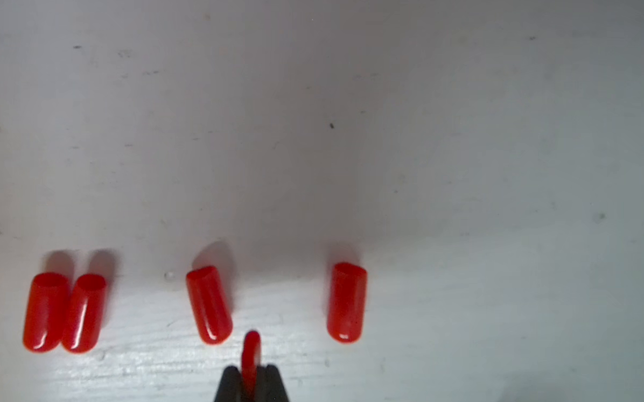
more remote of point [398, 322] and the table seen at [288, 81] ... point [398, 322]
more remote of point [355, 112] and point [586, 272] ... point [586, 272]
more remote of point [63, 118] and point [266, 359] ... point [266, 359]
point-to-point distance point [266, 359]–the table seen at [288, 81] (m) ... 0.093
point [467, 87] to point [63, 118] dist (m) ... 0.136
point [355, 112] to point [586, 272] dist (m) ... 0.102
point [467, 87] depth value (m) ... 0.134
true distance point [398, 322] to point [244, 98] (m) ... 0.094
